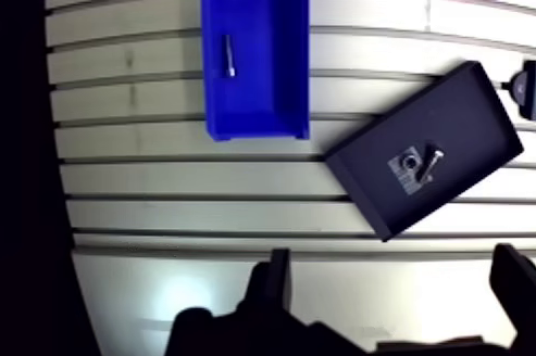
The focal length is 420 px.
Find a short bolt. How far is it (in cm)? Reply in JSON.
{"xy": [433, 159], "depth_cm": 47.1}
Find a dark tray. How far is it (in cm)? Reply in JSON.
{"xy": [464, 118], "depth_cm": 46.7}
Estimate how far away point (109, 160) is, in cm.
48.2
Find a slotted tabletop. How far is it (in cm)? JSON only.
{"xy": [187, 206], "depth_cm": 50.3}
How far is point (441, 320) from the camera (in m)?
0.57
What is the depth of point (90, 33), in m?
0.42
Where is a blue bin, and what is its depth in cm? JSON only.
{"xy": [279, 66], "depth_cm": 44.0}
